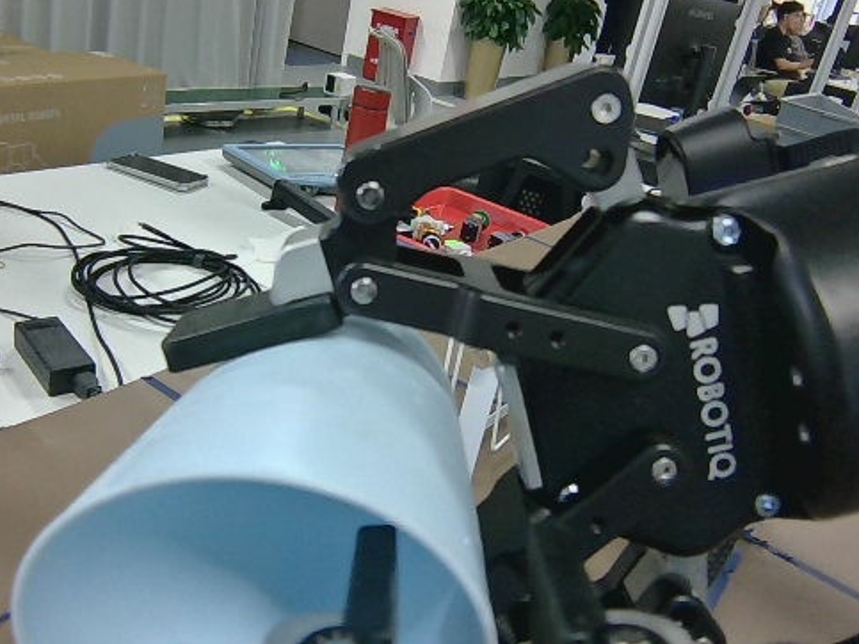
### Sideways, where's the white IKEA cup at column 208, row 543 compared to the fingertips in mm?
left: 56 mm

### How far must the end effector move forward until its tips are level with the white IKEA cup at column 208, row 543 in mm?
16 mm

